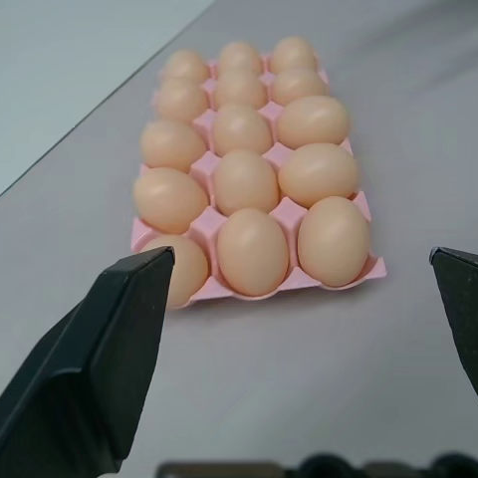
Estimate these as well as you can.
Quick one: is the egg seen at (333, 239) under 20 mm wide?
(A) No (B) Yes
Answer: A
